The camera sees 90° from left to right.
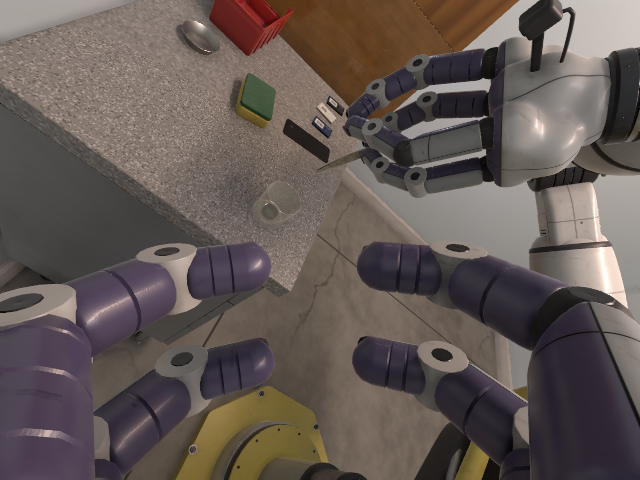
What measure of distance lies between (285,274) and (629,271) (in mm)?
2404

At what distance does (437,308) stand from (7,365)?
7.693 ft

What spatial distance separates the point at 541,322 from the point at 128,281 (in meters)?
0.15

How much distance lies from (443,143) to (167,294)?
0.29 metres

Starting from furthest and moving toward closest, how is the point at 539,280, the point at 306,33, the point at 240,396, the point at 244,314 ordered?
the point at 244,314
the point at 240,396
the point at 306,33
the point at 539,280

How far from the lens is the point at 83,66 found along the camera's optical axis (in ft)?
1.49

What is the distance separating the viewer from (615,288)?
624 millimetres

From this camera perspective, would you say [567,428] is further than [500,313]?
No

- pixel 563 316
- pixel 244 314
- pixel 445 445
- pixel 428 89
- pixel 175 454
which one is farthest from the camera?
pixel 428 89

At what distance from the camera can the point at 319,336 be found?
4.922 ft

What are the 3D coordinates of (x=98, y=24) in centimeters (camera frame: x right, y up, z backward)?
(-34.6, 33.7, -49.7)

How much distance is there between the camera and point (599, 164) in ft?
1.39

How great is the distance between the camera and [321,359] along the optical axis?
145.6cm

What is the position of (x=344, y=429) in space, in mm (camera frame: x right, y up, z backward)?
(107, -827, -1386)

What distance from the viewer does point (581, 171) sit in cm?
64.5

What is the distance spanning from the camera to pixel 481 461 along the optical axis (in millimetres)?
509

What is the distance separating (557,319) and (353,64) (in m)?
0.92

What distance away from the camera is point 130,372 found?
1.00 metres

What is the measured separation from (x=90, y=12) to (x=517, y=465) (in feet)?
2.37

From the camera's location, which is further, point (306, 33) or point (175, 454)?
point (175, 454)

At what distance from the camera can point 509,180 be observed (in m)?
0.34

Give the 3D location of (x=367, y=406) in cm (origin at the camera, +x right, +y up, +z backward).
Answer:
(22.6, -79.1, -151.0)

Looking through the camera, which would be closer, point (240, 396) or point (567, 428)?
point (567, 428)
